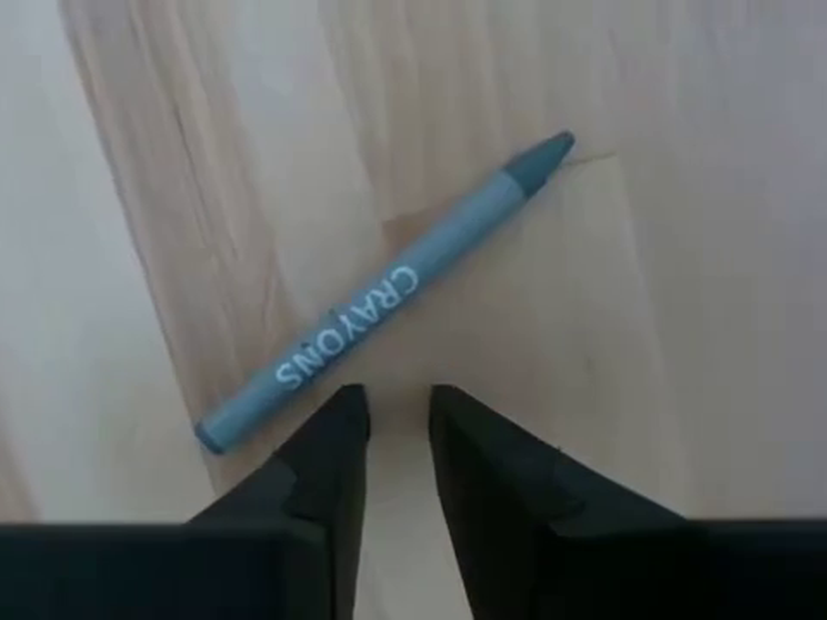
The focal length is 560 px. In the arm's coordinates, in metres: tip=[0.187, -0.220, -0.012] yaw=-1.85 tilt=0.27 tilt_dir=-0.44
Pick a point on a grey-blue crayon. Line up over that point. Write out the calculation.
Grey-blue crayon: pixel (386, 297)
Going straight down, the gripper lands at: (400, 413)
Offset right in the picture ≈ -0.004 m
Offset up in the picture ≈ 0.023 m
Picture right, in the arm's axes = (cos(yaw), sin(yaw)) = (cos(-1.85), sin(-1.85)) = (-0.276, -0.961)
Picture up, in the arm's axes = (-sin(yaw), cos(yaw)) = (0.961, -0.276)
Move = offset right × picture right + offset up × picture up = -0.004 × (-0.276, -0.961) + 0.023 × (0.961, -0.276) = (0.023, -0.003) m
Goal = tip + move = (0.187, -0.220) + (0.023, -0.003) = (0.210, -0.223) m
Length of the move = √(0.023² + (-0.003)²) = 0.023 m
Lined up to begin with (within 0.02 m)? 0.023 ≥ 0.02, so no
